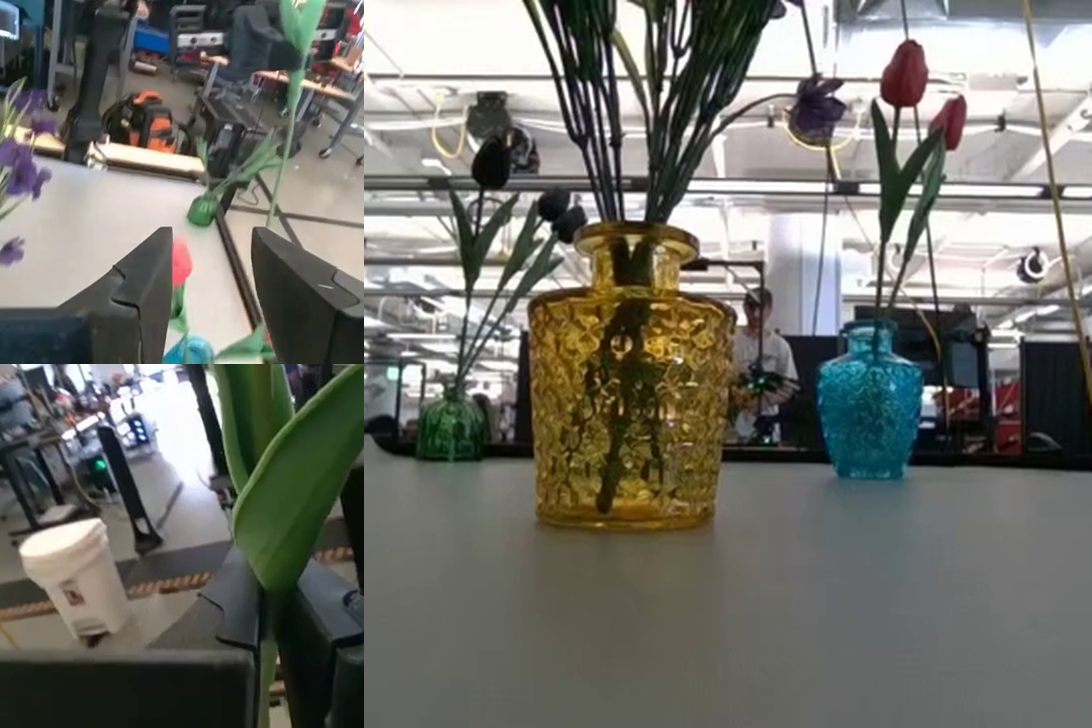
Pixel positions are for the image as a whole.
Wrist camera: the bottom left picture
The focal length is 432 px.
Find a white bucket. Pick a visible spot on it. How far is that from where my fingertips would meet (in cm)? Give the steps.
Where the fingertips would meet: at (265, 568), depth ≈ 11.0 cm
White bucket: at (69, 575), depth ≈ 223.1 cm
Ahead = object depth − fingertip depth = 223.1 − 11.0 = 212.1 cm
Right of the fingertips ≈ -81.9 cm
Down from the fingertips ≈ 40.9 cm
Total distance = √(ahead² + right² + down²) = √(212.1² + (-81.9)² + 40.9²) = 231.0 cm
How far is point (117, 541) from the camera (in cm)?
351.9
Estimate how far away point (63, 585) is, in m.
2.281
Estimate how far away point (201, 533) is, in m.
3.297
